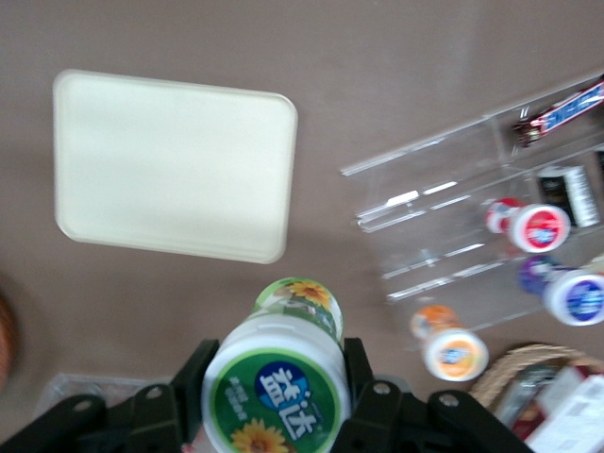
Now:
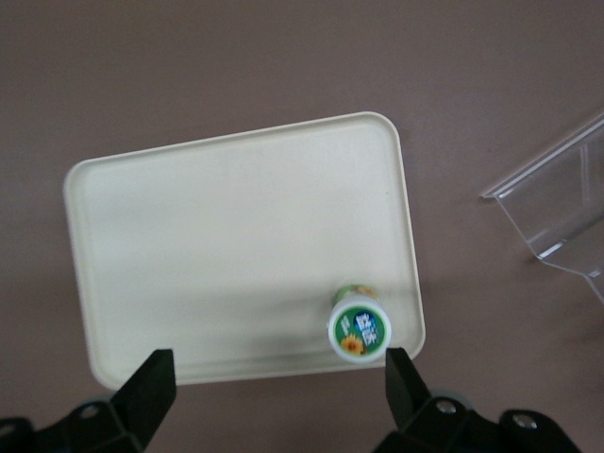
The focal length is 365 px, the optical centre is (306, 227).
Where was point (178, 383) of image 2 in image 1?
[115, 244]
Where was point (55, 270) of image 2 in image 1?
[38, 145]
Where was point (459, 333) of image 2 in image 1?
[304, 253]
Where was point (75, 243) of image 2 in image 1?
[57, 130]
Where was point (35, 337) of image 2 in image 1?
[16, 190]
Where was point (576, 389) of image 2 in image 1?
[363, 301]
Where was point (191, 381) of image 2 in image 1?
[123, 244]
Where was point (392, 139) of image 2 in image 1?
[293, 117]
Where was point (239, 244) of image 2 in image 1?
[175, 161]
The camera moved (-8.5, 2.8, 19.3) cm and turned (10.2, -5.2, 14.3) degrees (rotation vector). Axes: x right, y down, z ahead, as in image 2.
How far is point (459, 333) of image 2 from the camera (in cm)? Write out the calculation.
Match in image 1: (304, 253)
Lens distortion: small
Without the rotation = (304, 253) rotated by (-10.2, 5.2, -14.3) degrees = (352, 315)
Shift in x = 352 - 459 = -107 px
Pixels from centre = 352 - 306 = 46 px
Depth = (focal length * move right - pixels from centre * move ahead) / shift = (365 * (-8.5) - 46 * 19.3) / (-107) = (-3102.5 - 887.8) / (-107) = -3990.3 / (-107) = 37.3 cm
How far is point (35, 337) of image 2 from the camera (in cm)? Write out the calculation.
Match in image 1: (16, 190)
Lens distortion: small
Without the rotation = (16, 190) rotated by (-10.2, 5.2, -14.3) degrees = (70, 320)
Shift in x = 70 - 35 = 35 px
Pixels from centre = 70 - 306 = -236 px
Depth = (focal length * move right - pixels from centre * move ahead) / shift = (365 * (-8.5) - (-236) * 19.3) / 35 = (-3102.5 - (-4554.8)) / 35 = 1452.3 / 35 = 41.5 cm
